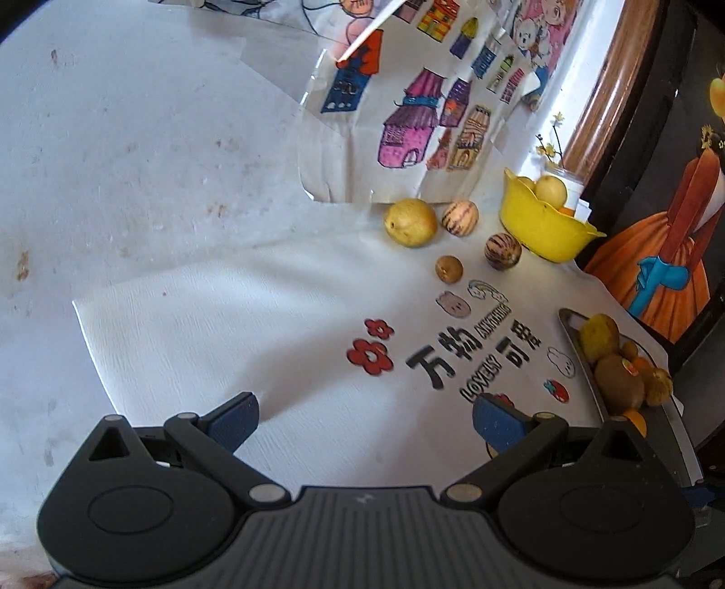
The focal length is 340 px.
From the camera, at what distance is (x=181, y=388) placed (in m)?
0.150

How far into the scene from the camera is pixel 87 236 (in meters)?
0.149

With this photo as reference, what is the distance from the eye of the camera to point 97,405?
0.123 meters

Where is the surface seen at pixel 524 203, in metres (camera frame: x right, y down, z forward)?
(0.260, -0.180, 0.485)

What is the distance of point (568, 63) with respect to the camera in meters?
0.435

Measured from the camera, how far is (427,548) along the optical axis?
0.146 ft

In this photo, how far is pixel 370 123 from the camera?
0.260 meters

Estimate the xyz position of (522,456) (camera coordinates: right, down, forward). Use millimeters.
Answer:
(38, 35, 70)

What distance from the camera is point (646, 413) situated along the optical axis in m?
0.278

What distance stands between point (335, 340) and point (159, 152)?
0.165m

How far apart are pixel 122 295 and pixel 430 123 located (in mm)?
320

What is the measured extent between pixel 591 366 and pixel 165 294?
0.386m

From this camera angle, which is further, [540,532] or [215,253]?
[215,253]

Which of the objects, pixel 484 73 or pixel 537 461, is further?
pixel 484 73

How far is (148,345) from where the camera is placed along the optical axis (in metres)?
0.158

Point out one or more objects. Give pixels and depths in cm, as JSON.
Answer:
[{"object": "small brown fruit", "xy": [449, 268], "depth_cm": 31.8}]

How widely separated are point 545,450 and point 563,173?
0.544m

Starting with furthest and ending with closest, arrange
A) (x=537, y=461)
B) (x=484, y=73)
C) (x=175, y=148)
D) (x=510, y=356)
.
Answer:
1. (x=484, y=73)
2. (x=510, y=356)
3. (x=175, y=148)
4. (x=537, y=461)
